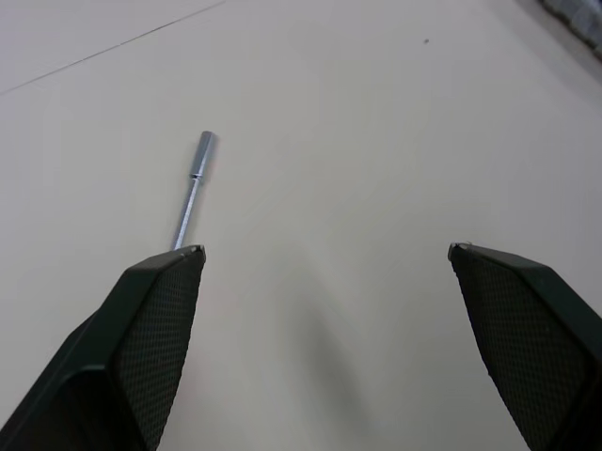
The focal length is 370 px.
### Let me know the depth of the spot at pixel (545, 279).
approximately 6.9 centimeters

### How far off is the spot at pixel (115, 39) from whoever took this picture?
approximately 27.8 centimeters

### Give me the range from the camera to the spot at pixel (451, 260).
approximately 10.2 centimeters

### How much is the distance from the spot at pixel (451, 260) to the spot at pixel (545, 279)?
approximately 3.4 centimeters

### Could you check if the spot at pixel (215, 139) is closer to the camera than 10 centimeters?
nope

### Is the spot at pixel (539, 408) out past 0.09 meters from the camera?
nope

